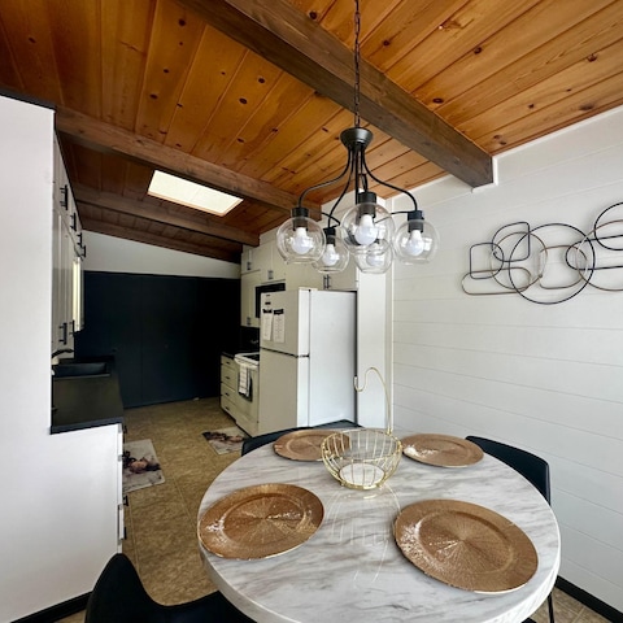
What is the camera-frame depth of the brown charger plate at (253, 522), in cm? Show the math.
Edge pixels: (197, 529), (324, 514)
Real size across the view ~ 36.6 cm
Apparent size = sqrt((324 - 197)**2 + (529 - 514)**2) = 128 px
Focal length ~ 340 px
Distance = focal length * real size / apparent size = 340 * 36.6 / 128 = 97.2 cm
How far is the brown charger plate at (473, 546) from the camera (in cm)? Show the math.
Edge pixels: (393, 523), (537, 567)
Real size across the view ~ 39.4 cm
Apparent size = sqrt((537 - 393)**2 + (567 - 523)**2) = 151 px
Distance = focal length * real size / apparent size = 340 * 39.4 / 151 = 88.7 cm
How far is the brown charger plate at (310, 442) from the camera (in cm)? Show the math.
Edge pixels: (273, 450), (339, 430)
Real size across the view ~ 31.2 cm
Apparent size = sqrt((339 - 273)**2 + (450 - 430)**2) = 69 px
Distance = focal length * real size / apparent size = 340 * 31.2 / 69 = 153.7 cm
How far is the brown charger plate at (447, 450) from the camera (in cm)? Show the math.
Edge pixels: (400, 445), (483, 456)
Real size across the view ~ 36.5 cm
Apparent size = sqrt((483 - 400)**2 + (456 - 445)**2) = 84 px
Distance = focal length * real size / apparent size = 340 * 36.5 / 84 = 147.7 cm
